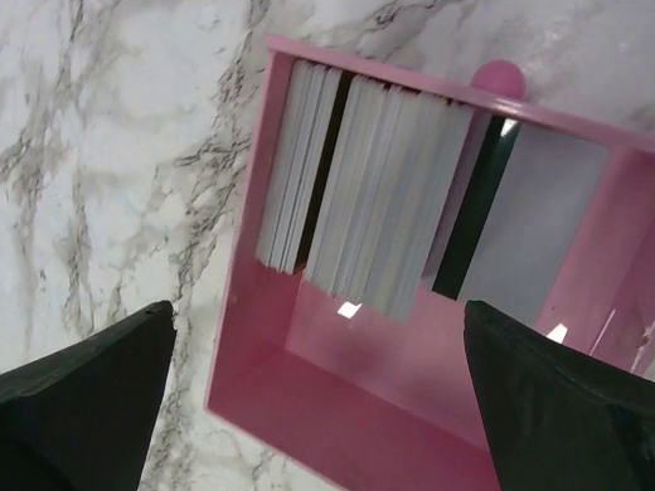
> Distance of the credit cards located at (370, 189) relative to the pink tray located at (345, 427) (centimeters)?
Roughly 12.2 cm.
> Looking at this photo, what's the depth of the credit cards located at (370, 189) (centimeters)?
Roughly 18.3 cm.
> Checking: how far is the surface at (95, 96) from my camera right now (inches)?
Roughly 12.2 in.
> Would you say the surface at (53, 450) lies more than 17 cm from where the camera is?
No.
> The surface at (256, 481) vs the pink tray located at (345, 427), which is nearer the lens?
The pink tray located at (345, 427).
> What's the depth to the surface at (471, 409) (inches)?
Roughly 9.7 in.
